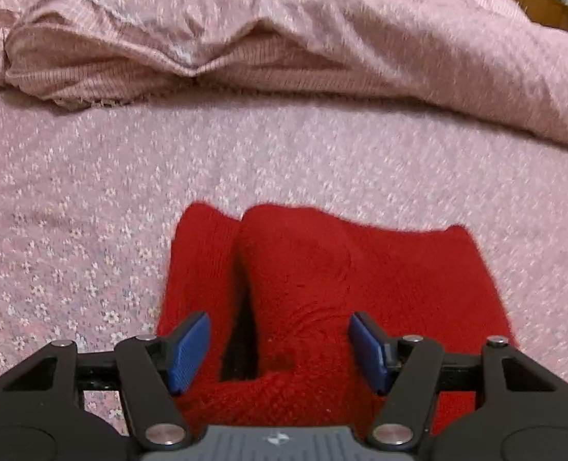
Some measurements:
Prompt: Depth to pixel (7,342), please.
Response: 21.7 cm.

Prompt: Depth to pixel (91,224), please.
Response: 31.1 cm.

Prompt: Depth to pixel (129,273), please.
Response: 28.2 cm.

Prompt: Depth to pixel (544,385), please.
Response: 6.9 cm.

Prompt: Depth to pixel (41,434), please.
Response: 5.2 cm.

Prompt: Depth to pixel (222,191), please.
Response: 36.8 cm.

